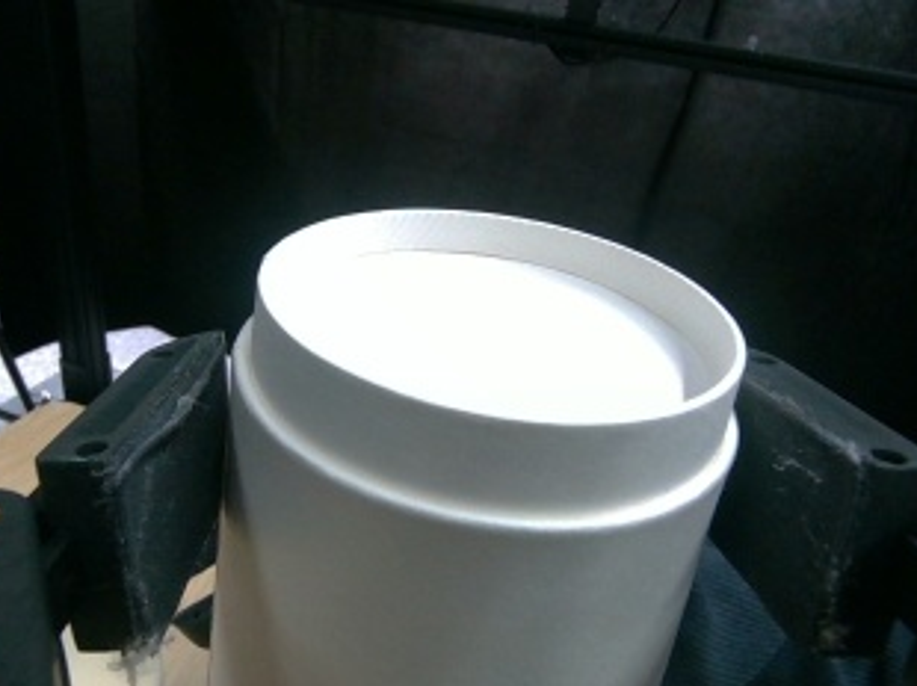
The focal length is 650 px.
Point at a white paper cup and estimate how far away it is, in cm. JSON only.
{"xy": [542, 539], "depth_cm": 6.5}
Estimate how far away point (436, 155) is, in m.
1.22
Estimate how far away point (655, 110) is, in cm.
105.9
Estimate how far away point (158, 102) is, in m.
1.38
